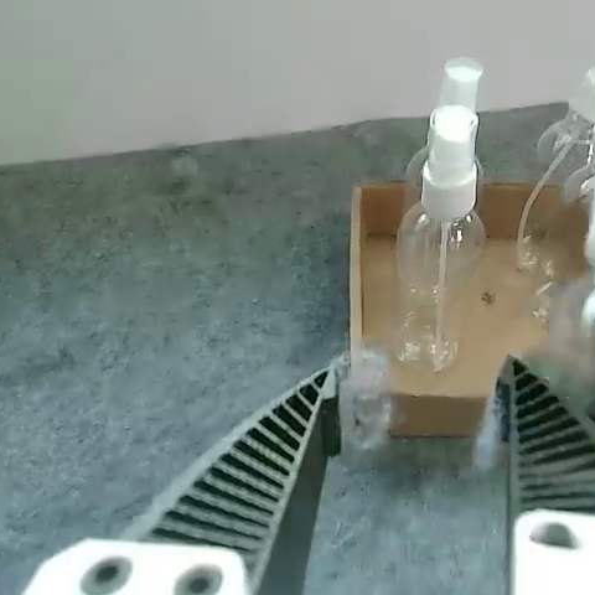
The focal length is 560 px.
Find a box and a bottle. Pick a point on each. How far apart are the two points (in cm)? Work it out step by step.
Box: at (440, 403), depth: about 25.3 cm
Bottle: at (440, 241), depth: about 24.2 cm
Gap in the image plane: about 7.2 cm
Depth gap = 25.3 - 24.2 = 1.1 cm
Straight-line distance = sqrt(gap in the image plane^2 + depth gap^2) = sqrt(7.2^2 + 1.1^2) = 7.3 cm
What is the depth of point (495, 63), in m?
0.455
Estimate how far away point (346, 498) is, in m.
0.258
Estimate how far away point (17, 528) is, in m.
0.246
